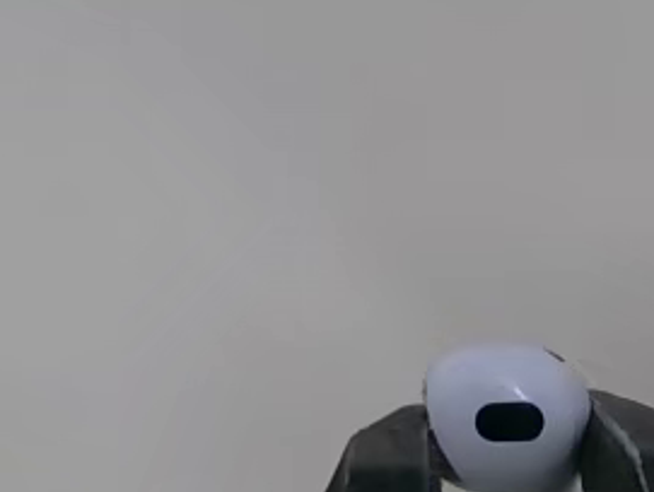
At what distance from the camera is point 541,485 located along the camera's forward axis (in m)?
0.09

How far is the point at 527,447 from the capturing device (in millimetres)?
88

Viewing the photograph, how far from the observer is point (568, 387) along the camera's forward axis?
0.09 m

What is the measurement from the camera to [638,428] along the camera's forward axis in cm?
8.1

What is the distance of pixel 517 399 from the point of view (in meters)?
0.09
